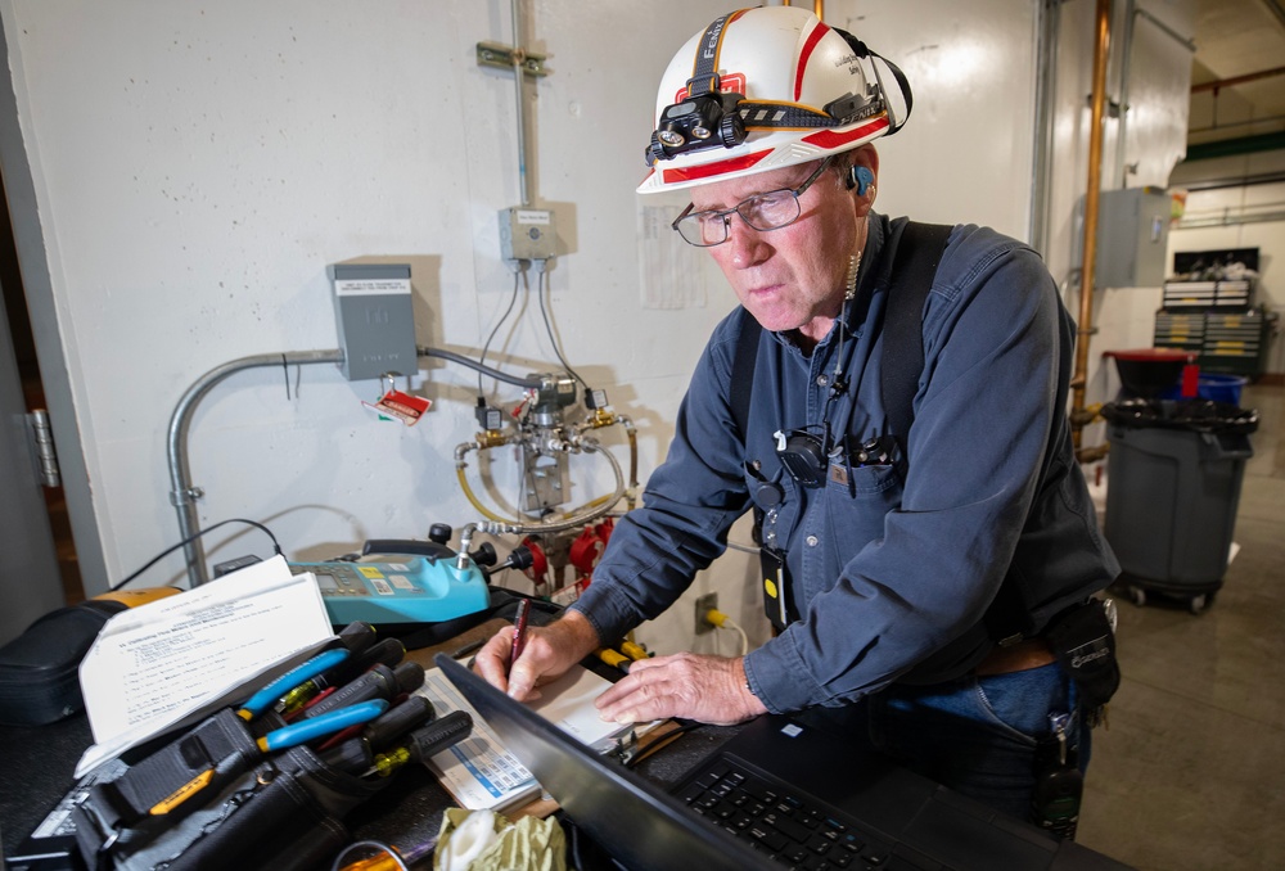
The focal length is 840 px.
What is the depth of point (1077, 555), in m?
0.99
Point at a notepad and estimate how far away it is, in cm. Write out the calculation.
Position in the image: (491, 758)
Edges: (432, 768), (609, 684)
Span in pixels = sqrt((609 - 432)^2 + (768 - 684)^2) = 196 px
True span: about 19.3 cm
Depth = focal length * true span / span in pixels = 840 * 19.3 / 196 = 82.7 cm
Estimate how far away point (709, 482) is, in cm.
113.5
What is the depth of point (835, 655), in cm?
84.4
